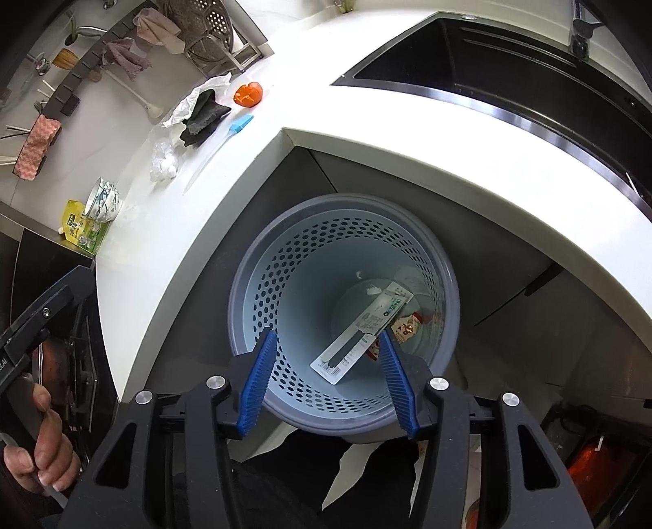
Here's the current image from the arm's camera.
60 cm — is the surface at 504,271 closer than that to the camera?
Yes.
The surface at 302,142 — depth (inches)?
11.1 in.
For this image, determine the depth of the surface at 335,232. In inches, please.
13.5 in.
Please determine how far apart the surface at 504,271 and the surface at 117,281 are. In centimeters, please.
65.0 cm.
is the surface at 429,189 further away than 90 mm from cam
Yes.
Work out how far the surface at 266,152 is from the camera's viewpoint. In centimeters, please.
27.9 cm.
